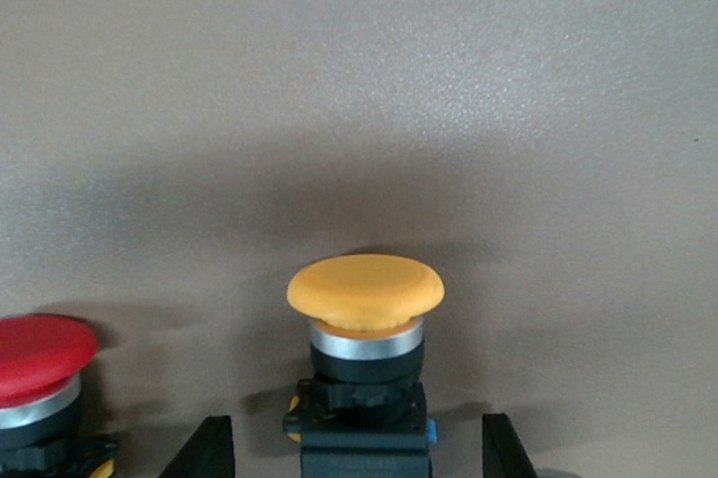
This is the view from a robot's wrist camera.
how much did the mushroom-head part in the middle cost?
Can't tell from the photo.
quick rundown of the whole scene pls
Two mushroom-head push buttons with silver collars and black bodies are seen against a plain grey-beige surface, a yellow one near the middle and a red one cut off at the left edge. Two dark gripper fingertips show at the bottom edge, on either side of the yellow button's base.
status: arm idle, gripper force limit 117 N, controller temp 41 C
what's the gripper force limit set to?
117 N
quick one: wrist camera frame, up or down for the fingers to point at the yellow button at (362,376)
up
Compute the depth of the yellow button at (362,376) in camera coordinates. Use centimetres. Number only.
13.0
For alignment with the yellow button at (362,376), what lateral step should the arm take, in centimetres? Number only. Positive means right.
0.4
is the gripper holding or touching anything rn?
No, the gripper doesn't appear to be holding anything; its two dark fingertips are apart at the bottom edge.
